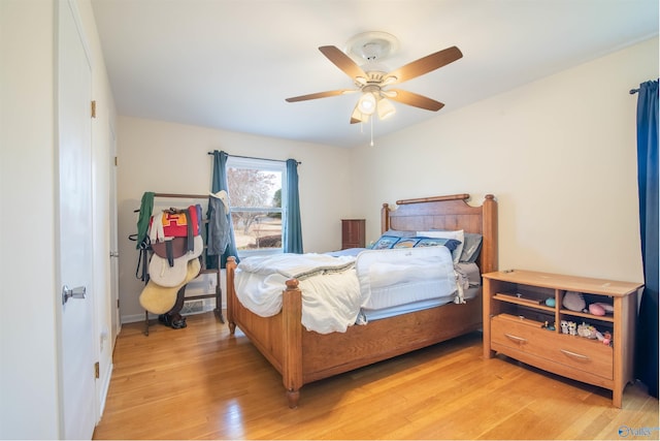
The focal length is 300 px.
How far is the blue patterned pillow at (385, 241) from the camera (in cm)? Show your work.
Endpoints: (371, 248), (400, 237)
True size ~ 37.4 cm
Size in pixels = sqrt((400 - 371)**2 + (248 - 237)**2) = 31 px
Distance from the camera = focal length * true size / size in pixels = 300 * 37.4 / 31 = 361.9 cm
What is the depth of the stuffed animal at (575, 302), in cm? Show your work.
Endpoints: (562, 302), (585, 302)
True size ~ 17.4 cm
Size in pixels = 585 - 562 = 23 px
Distance from the camera = focal length * true size / size in pixels = 300 * 17.4 / 23 = 227.0 cm
